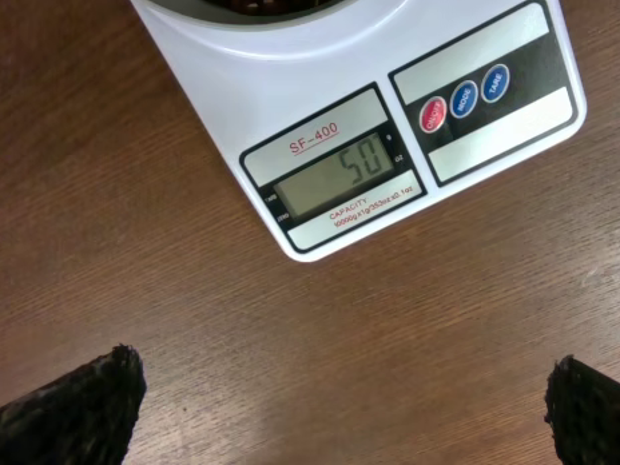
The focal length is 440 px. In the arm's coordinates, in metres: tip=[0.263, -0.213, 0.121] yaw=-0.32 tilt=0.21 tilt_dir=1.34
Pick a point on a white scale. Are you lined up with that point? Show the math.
White scale: at (372, 102)
Where the gripper would land: (356, 237)
Gap right in the image ≈ 0.006 m
Gap up in the image ≈ 0.062 m
Image right, in the arm's axes = (cos(yaw), sin(yaw)) = (cos(-0.32), sin(-0.32)) = (0.949, -0.315)
Image up, in the arm's axes = (-sin(yaw), cos(yaw)) = (0.315, 0.949)
Move = gap right × image right + gap up × image up = 0.006 × (0.949, -0.315) + 0.062 × (0.315, 0.949) = (0.025, 0.057) m
New position = tip + move = (0.263, -0.213) + (0.025, 0.057) = (0.288, -0.156) m
Distance to move = √(0.025² + 0.057²) = 0.062 m
Lined up (within 0.02 m)? 0.062 ≥ 0.02, so no
